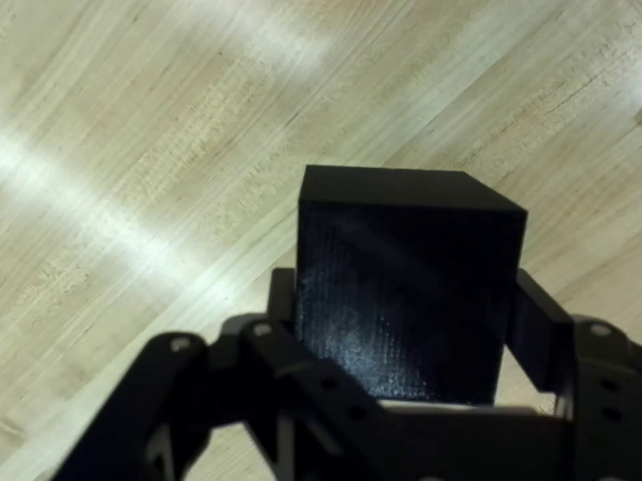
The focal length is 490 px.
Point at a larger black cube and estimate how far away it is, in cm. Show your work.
Pixel: (411, 232)
Edges: (297, 278), (514, 290)
Size in the image = √((514 - 297)² + (290 - 278)²) = 217 px
Real size ≈ 6.4 cm
Distance from the camera = focal length × real size / size in the image = 490 × 6.4 / 217 = 14.5 cm
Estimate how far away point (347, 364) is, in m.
0.15
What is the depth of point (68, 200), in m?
0.32
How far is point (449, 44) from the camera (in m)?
0.27
